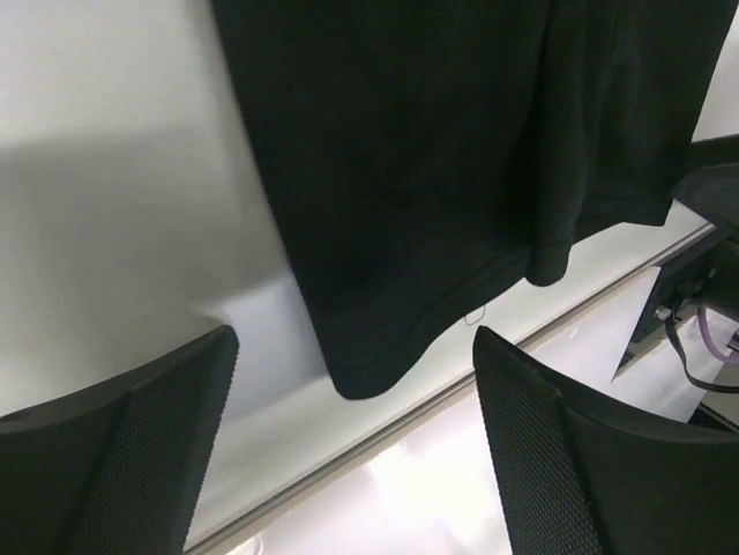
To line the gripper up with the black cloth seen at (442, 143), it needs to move 3.1 cm to the right.
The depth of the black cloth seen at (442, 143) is 15.5 cm.
